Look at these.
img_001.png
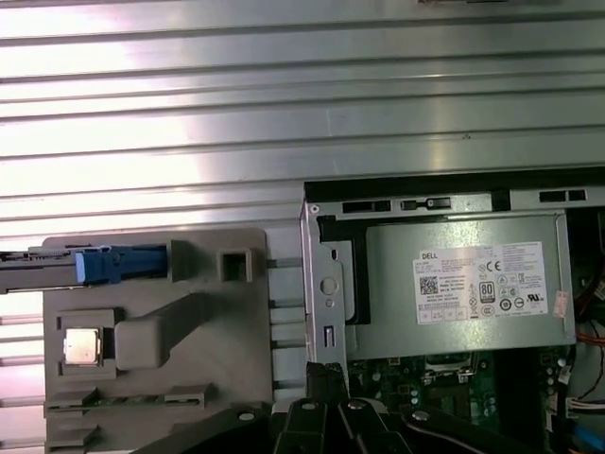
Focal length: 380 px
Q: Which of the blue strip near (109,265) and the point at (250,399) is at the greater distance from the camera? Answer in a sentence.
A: The point at (250,399) is the farther one.
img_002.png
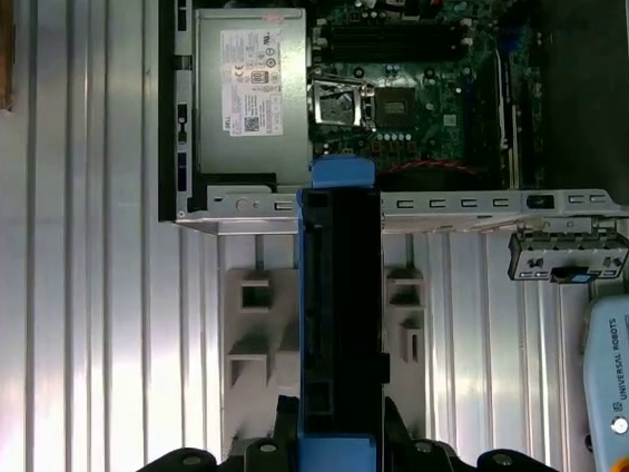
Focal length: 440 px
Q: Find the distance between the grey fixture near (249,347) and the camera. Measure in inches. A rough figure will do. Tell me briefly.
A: Depth: 17 in.
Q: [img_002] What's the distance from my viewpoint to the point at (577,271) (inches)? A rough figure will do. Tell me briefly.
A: Maybe 13 in.
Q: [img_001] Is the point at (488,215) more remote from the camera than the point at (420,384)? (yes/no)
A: No
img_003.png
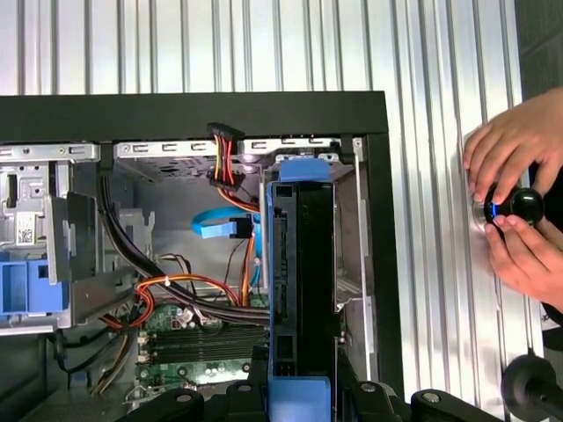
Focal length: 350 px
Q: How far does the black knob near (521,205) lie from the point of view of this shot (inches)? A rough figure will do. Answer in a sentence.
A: The camera is 16 in from the black knob near (521,205).
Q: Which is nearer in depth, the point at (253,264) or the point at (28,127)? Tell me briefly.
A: The point at (28,127).
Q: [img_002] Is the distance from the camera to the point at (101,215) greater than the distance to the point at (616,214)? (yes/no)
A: Yes
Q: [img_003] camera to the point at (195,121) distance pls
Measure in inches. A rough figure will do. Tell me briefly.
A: Roughly 10 in from the viewpoint.
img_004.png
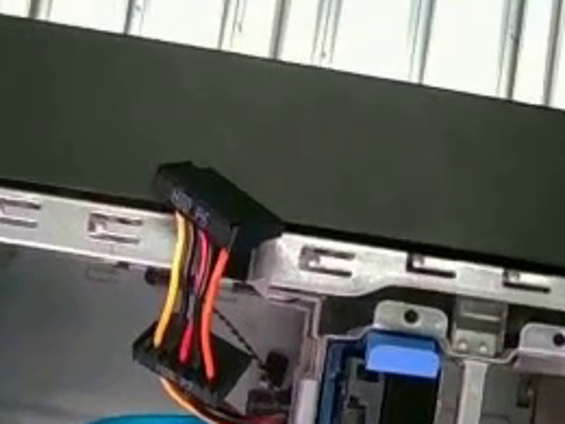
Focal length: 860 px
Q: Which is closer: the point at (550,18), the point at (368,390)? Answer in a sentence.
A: The point at (368,390) is nearer.
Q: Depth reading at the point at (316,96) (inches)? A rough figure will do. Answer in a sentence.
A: I'd estimate 8 in.
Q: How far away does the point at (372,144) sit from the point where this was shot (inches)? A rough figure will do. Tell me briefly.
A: About 7 in.
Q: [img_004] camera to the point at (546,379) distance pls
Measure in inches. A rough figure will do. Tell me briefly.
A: Looks like 12 in.
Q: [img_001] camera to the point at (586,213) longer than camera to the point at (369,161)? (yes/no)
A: No
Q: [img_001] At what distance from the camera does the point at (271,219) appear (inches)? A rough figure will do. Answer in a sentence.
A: I'd estimate 15 in.
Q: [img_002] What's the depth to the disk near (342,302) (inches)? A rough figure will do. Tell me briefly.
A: Roughly 5 in.
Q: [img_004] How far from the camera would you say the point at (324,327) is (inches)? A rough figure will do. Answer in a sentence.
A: It's roughly 8 in from the lens.
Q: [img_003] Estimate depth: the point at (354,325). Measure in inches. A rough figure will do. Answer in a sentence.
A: I'd say 15 in.
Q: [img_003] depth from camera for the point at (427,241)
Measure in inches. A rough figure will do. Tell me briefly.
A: 18 in.
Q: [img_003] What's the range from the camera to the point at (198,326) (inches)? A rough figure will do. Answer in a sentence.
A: The depth is 16 in.
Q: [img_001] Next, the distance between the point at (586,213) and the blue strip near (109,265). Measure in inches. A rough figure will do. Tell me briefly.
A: About 12 in apart.
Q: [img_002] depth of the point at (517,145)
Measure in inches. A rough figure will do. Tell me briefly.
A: Roughly 18 in from the viewpoint.
